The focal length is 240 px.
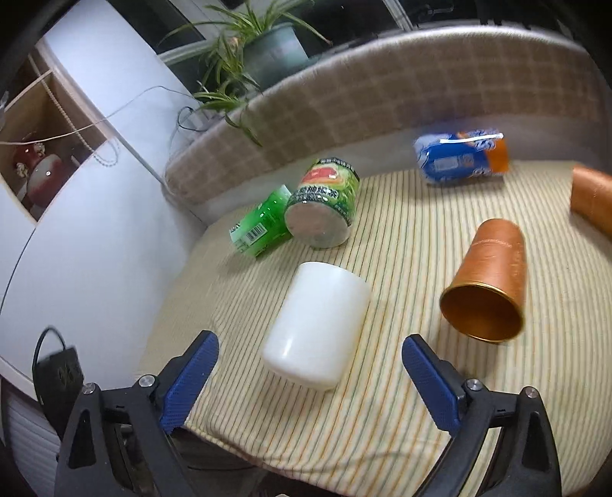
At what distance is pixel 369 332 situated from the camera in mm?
211

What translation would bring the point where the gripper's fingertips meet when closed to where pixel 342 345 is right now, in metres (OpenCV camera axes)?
(0.026, 0.027, 0.047)

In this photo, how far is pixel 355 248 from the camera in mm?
280

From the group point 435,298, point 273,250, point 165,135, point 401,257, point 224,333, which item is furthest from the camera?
point 165,135

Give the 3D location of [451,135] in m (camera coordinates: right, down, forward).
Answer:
(0.176, -0.159, 0.217)

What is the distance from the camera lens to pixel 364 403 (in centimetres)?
17.2

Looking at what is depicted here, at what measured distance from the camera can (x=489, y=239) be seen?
139 mm

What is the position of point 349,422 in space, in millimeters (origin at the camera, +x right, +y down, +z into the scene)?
(36, 135, 167)

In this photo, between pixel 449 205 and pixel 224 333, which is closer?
pixel 449 205

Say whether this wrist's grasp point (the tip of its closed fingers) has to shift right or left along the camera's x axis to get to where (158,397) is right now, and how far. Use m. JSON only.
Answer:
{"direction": "left", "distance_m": 0.050}

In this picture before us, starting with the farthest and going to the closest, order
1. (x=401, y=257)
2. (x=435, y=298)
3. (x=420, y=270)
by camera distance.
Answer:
1. (x=401, y=257)
2. (x=420, y=270)
3. (x=435, y=298)

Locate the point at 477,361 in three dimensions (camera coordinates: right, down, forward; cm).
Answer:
(13.7, 7.7, 14.1)

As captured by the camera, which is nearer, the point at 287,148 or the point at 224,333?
the point at 224,333

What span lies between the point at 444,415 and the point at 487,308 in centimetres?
14.0

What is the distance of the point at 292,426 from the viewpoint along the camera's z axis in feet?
0.62

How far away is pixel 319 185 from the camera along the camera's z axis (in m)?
0.25

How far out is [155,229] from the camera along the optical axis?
1.660 ft

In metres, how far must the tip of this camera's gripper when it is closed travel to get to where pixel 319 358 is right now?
0.05

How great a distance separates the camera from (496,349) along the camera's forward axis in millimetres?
136

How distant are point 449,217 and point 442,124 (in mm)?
146

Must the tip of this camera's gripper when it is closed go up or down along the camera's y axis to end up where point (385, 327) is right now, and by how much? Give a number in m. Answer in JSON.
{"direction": "down", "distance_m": 0.021}

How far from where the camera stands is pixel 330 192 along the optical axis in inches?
9.78

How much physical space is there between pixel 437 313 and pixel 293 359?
13.1 centimetres

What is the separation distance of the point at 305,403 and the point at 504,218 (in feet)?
0.94

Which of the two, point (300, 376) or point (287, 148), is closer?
point (300, 376)

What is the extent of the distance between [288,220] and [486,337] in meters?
0.24

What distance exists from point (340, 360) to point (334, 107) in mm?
318
